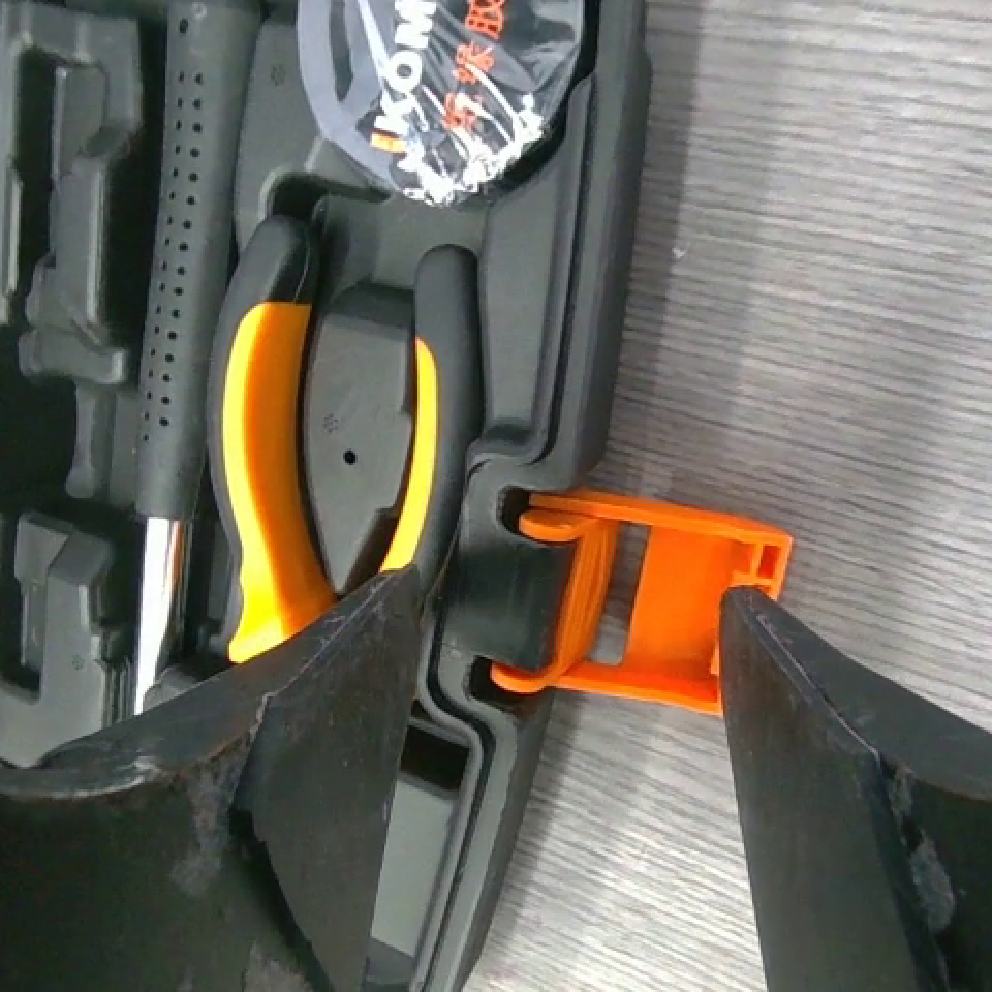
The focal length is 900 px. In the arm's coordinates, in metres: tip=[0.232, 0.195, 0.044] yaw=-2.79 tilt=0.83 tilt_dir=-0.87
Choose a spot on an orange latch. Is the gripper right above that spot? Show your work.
Orange latch: at (716, 552)
Going straight down, the gripper lands at: (587, 588)
Offset right in the picture ~ 0.019 m
Offset up in the picture ~ 0.006 m
Picture right, in the arm's axes = (cos(yaw), sin(yaw)) = (cos(-2.79), sin(-2.79)) = (-0.939, -0.344)
Picture up, in the arm's axes = (-sin(yaw), cos(yaw)) = (0.344, -0.939)
Move = offset right * picture right + offset up * picture up = 0.019 * (-0.939, -0.344) + 0.006 * (0.344, -0.939) = (-0.016, -0.012) m
Target = tip + move = (0.232, 0.195) + (-0.016, -0.012) = (0.216, 0.183) m
Length of the move = sqrt((-0.016)**2 + (-0.012)**2) = 0.02000 m
Lined up (within 0.02 m)? 0.02000 >= 0.02, so no
